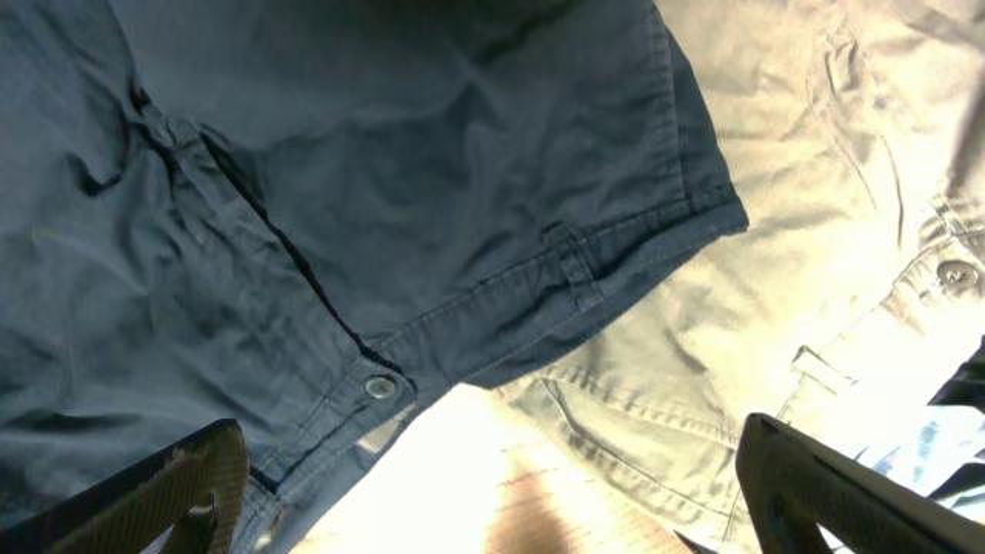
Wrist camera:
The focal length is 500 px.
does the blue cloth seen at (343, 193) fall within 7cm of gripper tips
nope

